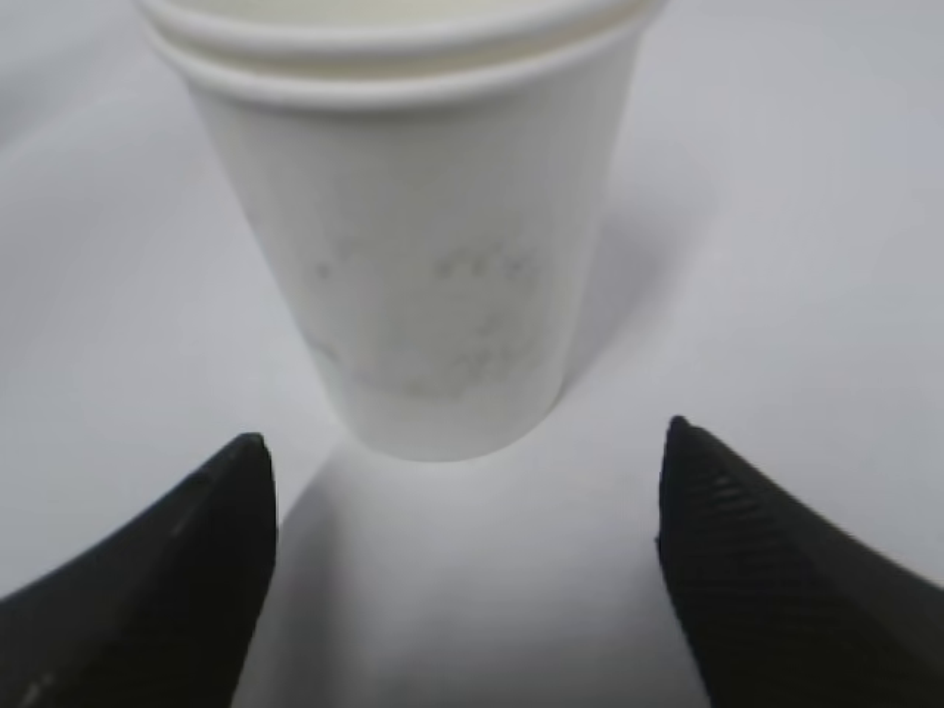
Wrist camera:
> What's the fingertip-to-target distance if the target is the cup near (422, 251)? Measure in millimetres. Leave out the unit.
44
